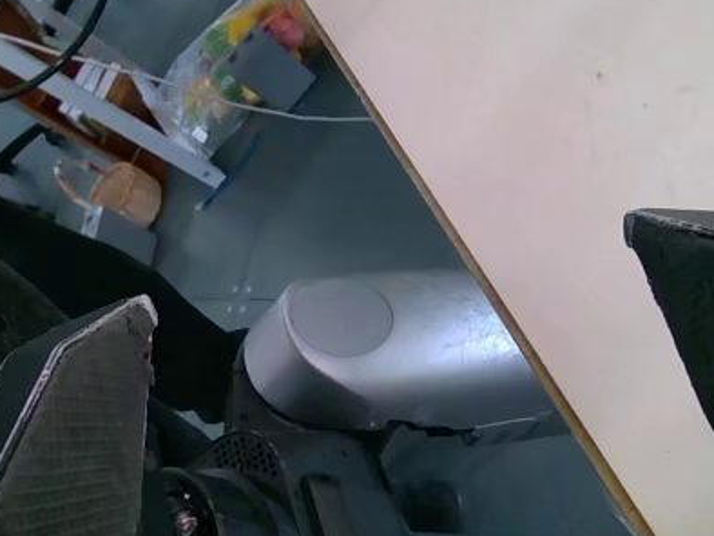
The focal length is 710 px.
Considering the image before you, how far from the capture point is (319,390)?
35.8 cm

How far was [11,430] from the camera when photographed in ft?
0.221

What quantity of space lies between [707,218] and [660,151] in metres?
0.120

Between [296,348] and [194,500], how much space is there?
0.343 feet

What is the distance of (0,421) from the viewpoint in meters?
0.069

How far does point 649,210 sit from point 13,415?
0.294ft

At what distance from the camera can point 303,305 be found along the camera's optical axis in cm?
36.9

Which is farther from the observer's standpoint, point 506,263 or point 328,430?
point 328,430

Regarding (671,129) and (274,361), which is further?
(274,361)

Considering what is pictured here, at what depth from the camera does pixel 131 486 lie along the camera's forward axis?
0.291 feet

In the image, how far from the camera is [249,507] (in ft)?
0.946

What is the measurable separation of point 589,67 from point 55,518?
0.674 feet

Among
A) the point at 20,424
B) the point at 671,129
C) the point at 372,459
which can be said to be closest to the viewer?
the point at 20,424

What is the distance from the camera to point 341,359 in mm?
360

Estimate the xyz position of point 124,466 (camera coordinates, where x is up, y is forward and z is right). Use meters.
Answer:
(-0.025, 0.087, -0.029)

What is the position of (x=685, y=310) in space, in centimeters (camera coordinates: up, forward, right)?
(-0.5, 9.0, 4.1)

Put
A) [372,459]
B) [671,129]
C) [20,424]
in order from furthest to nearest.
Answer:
1. [372,459]
2. [671,129]
3. [20,424]

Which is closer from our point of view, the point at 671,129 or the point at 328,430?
the point at 671,129

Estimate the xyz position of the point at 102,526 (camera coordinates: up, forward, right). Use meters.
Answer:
(-0.029, 0.079, -0.028)

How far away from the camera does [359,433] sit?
1.215 ft

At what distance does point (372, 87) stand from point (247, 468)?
174 millimetres

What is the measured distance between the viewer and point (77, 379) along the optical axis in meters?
0.080

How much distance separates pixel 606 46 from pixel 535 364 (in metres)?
0.104
